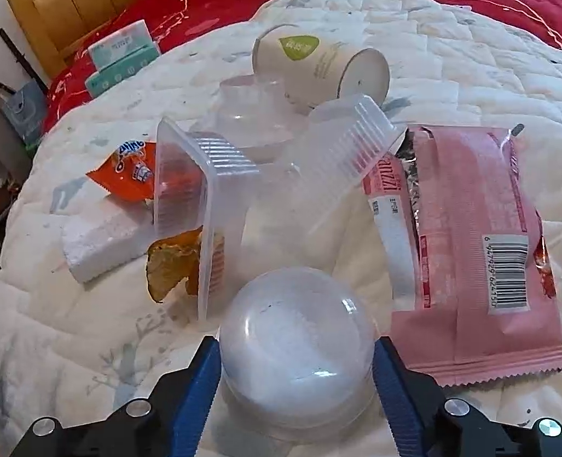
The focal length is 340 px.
Prompt: Can you tell how far the spot at (x=51, y=39) is from the camera? A rough figure will do. Write numbers in words.
Response: one hundred twenty-one centimetres

Prompt: Camera-to-spot at (x=76, y=198) range? A rough figure will do. Write numbers in words.
Response: twenty-six centimetres

Prompt: Is the spot at (x=555, y=147) farther from the camera than the spot at (x=19, y=153), or is it the other way around?
Response: the spot at (x=19, y=153)

